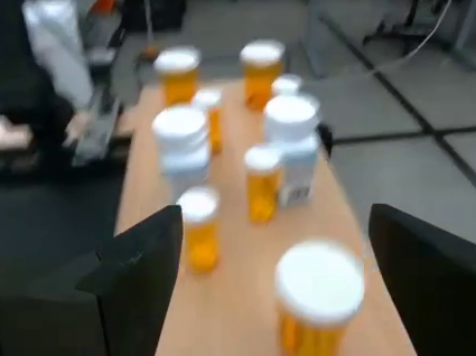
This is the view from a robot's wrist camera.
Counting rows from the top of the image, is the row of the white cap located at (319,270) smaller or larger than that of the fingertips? larger
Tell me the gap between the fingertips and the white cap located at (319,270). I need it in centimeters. 9
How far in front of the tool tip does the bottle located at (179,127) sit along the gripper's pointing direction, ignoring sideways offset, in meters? 0.16
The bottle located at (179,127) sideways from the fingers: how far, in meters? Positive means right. -0.05
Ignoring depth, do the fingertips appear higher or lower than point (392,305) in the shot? higher
